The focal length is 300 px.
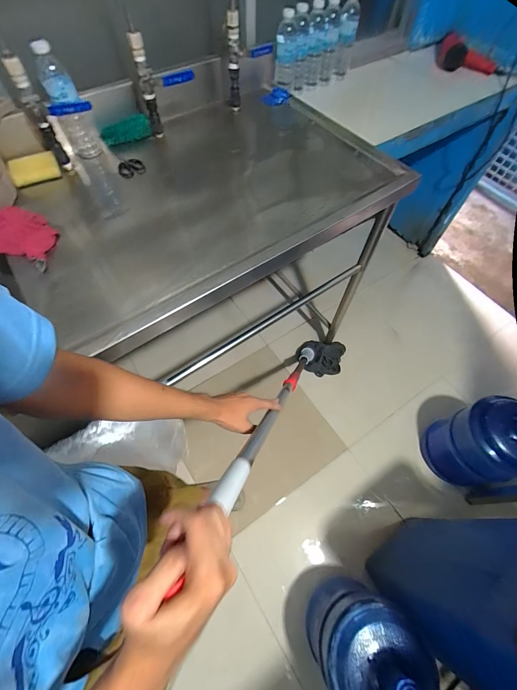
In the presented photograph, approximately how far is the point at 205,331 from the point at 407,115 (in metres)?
1.31

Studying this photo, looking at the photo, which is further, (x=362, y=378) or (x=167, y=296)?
(x=362, y=378)

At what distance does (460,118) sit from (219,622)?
1775 millimetres

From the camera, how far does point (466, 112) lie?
0.94m

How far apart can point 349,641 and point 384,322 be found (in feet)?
4.25

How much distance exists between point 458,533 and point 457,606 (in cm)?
21.5

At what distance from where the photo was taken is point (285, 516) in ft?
3.74

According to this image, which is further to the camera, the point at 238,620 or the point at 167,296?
the point at 238,620

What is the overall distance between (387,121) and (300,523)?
5.686ft

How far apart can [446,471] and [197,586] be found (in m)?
1.20

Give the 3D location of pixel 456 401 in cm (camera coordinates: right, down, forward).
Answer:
(85.6, 24.5, 130.7)

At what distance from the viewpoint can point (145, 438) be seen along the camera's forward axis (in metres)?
0.83

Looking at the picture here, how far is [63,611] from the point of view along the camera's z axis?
272mm

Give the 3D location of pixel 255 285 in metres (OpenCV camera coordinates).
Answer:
(-0.016, -0.304, 1.553)

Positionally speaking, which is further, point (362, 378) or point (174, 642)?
point (362, 378)

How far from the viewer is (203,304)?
57.8 centimetres

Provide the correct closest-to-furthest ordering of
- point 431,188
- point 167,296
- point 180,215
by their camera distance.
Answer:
point 167,296 → point 180,215 → point 431,188

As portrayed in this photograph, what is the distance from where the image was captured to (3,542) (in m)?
0.21

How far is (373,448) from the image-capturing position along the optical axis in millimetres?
1242

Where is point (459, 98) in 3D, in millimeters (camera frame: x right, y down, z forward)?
(788, -963, 1180)

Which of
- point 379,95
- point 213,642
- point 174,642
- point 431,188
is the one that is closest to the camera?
point 174,642

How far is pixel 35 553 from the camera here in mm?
233

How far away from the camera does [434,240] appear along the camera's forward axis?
1.62 m
